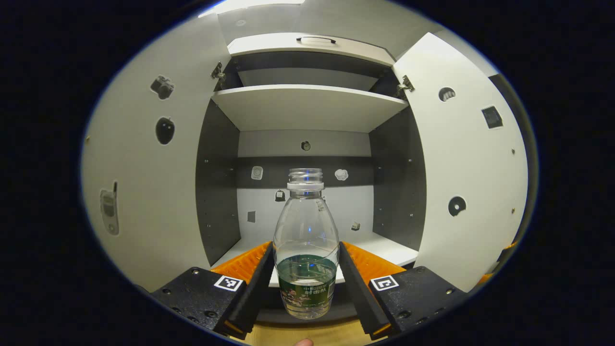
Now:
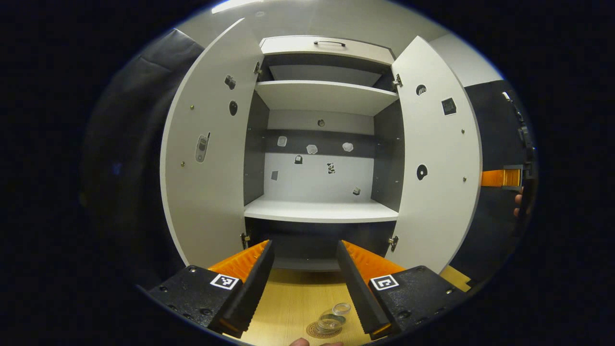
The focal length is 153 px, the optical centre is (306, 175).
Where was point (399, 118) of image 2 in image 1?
[410, 133]
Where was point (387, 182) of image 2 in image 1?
[395, 215]
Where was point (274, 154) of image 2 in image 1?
[248, 191]
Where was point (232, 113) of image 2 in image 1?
[163, 140]
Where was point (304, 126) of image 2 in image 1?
[285, 151]
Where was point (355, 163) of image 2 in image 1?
[351, 194]
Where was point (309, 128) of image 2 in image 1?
[291, 154]
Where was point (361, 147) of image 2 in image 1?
[357, 173]
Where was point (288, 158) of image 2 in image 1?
[267, 195]
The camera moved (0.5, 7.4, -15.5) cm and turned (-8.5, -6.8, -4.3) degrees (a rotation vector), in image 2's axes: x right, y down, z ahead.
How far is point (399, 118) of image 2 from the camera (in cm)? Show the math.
Match in image 1: (410, 133)
Lens distortion: too large to triangulate
Estimated depth ~ 43.5 cm
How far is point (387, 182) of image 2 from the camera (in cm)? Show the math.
Match in image 1: (395, 215)
Lens distortion: too large to triangulate
Estimated depth ~ 54.4 cm
